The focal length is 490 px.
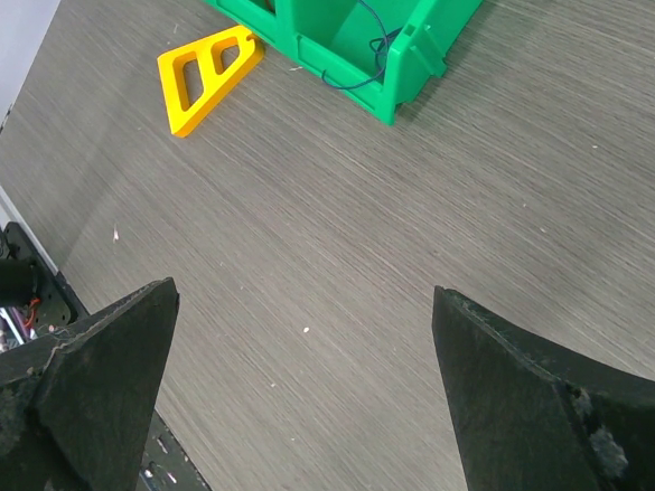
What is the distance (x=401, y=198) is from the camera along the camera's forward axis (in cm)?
39.4

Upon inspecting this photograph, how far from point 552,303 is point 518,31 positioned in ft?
0.657

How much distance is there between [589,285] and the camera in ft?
1.073

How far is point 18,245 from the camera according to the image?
0.639 meters

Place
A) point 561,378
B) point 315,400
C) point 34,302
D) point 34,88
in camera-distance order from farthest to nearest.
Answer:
point 34,88
point 34,302
point 315,400
point 561,378

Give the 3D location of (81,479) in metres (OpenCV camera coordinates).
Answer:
(-0.046, 0.044, 0.089)

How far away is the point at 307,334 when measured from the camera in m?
0.427

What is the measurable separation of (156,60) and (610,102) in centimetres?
46.1

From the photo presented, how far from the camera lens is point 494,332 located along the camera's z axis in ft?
0.345

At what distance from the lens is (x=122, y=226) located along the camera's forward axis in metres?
0.555

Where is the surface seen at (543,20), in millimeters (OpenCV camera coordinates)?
(156, -163, 352)

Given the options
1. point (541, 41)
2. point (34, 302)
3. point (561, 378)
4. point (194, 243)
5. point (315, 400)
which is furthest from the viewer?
point (34, 302)

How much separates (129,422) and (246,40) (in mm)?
425

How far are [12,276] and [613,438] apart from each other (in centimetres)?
66.7

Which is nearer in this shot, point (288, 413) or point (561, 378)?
point (561, 378)

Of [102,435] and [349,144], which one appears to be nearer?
[102,435]

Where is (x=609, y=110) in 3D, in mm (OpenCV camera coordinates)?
(189, -91, 329)

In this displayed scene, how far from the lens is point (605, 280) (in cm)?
32.3

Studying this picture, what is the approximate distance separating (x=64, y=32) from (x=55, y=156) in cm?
17.2

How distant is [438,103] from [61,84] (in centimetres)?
52.4

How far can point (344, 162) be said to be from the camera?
42.2 cm

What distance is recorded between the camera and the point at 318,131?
0.437 m

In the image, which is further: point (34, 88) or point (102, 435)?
point (34, 88)
